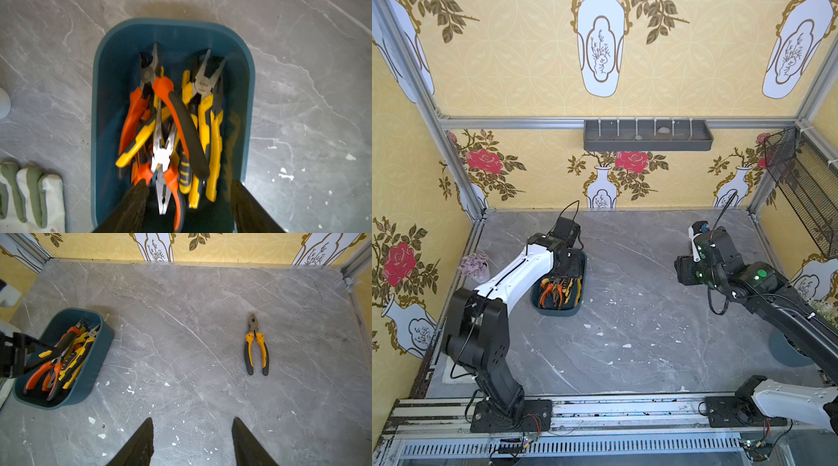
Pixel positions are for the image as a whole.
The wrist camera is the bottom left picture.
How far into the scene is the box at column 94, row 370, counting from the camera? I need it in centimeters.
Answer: about 35.4 centimeters
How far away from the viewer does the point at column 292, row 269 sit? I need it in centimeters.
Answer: about 44.8 centimeters
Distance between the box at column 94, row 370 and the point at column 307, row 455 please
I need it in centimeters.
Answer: about 53.6 centimeters
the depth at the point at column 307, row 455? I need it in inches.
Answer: about 10.9 inches
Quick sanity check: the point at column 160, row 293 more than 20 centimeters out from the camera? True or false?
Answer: true
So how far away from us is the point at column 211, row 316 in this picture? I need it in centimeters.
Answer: about 40.9 centimeters
